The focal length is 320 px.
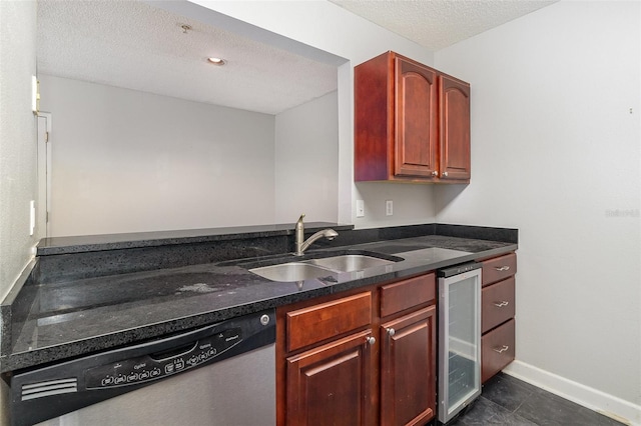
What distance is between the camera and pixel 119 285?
116 cm

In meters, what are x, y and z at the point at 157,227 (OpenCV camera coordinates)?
(-1.92, 0.17, 3.75)

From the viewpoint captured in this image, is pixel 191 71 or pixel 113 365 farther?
pixel 191 71

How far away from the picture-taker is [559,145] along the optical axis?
2012 millimetres

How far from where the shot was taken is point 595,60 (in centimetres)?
187

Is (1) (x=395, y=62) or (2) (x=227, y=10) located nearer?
(2) (x=227, y=10)

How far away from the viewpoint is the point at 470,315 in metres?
1.83

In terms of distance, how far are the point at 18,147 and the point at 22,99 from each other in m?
0.18

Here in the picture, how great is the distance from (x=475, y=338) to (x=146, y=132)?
379 cm

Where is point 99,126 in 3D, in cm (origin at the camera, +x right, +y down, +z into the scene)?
(-235, -92, 337)

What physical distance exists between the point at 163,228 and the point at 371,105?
2.97 m

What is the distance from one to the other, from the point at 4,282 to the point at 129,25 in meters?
2.13

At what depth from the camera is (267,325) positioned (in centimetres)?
103

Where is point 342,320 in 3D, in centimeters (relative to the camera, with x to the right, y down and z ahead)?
(8, 42, 124)

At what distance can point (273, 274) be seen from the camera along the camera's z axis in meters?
1.66

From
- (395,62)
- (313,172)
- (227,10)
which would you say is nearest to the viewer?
(227,10)

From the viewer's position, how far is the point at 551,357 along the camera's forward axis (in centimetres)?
205

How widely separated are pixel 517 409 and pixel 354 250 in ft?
4.28

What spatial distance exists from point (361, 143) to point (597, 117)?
138 cm

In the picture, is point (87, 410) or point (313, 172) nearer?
point (87, 410)

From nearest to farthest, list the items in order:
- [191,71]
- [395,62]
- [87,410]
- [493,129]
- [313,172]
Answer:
[87,410] < [395,62] < [493,129] < [191,71] < [313,172]

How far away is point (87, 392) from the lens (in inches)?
28.9

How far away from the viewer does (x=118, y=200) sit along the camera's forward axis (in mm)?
3482
